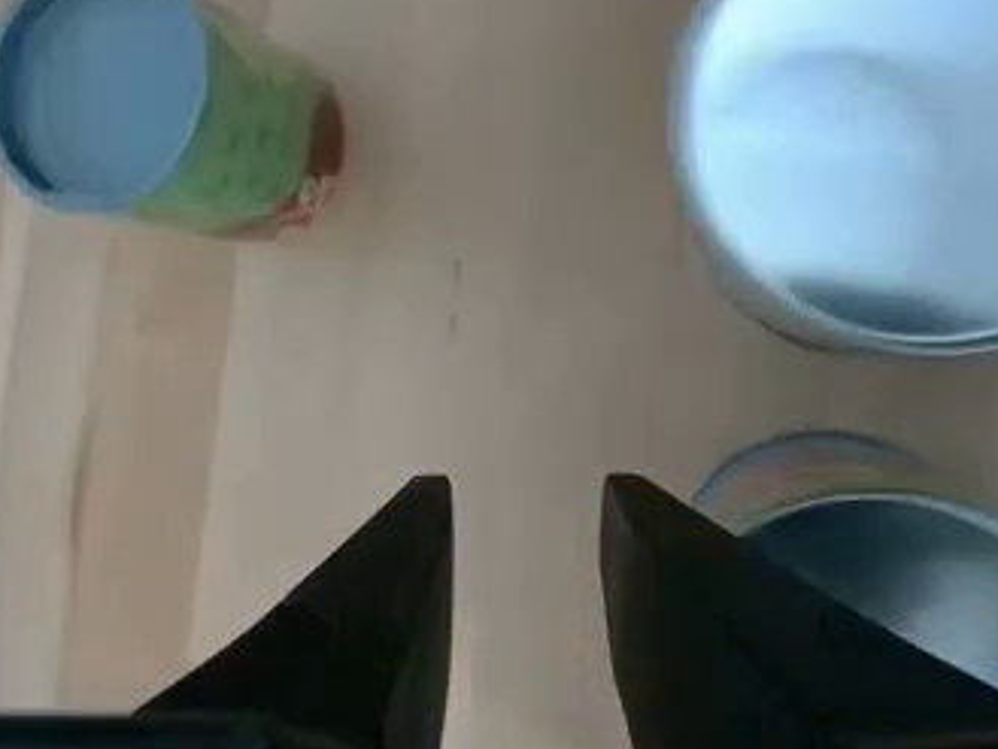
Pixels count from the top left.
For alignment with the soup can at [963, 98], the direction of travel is right.
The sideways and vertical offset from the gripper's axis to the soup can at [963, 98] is 2.4 inches right and 1.6 inches up.
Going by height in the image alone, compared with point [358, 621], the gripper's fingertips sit higher.
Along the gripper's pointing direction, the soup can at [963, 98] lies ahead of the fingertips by 1.4 inches.
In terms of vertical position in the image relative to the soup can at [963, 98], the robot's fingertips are further down.
